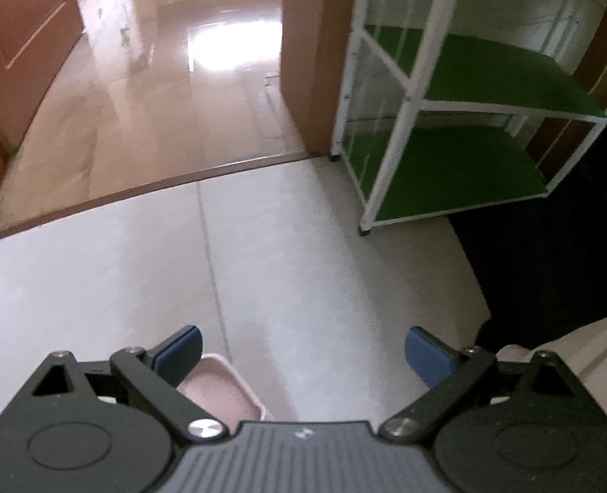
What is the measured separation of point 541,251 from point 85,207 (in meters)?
0.964

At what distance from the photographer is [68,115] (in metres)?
0.714

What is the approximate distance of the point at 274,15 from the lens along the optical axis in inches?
41.70

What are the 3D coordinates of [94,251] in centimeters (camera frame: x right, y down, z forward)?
(-38.9, 0.7, 53.3)

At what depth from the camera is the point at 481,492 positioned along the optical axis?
0.038 meters

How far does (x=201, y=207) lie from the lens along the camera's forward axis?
1.950ft

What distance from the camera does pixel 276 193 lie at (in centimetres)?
62.2

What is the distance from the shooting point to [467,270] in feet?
1.907

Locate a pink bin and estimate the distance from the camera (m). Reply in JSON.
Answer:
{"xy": [227, 389], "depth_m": 0.448}

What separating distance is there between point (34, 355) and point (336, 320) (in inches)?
21.53

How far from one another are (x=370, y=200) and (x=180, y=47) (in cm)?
87.2

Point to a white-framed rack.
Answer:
(402, 98)

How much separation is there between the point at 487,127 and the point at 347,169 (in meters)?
0.375

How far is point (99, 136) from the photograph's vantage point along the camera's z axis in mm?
677

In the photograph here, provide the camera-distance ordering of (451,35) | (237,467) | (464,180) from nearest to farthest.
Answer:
(237,467), (451,35), (464,180)

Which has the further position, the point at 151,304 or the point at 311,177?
the point at 311,177

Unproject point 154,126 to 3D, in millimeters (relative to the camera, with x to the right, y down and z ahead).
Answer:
(-356, -287, 700)

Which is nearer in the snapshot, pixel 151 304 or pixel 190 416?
pixel 190 416

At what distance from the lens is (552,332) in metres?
0.498
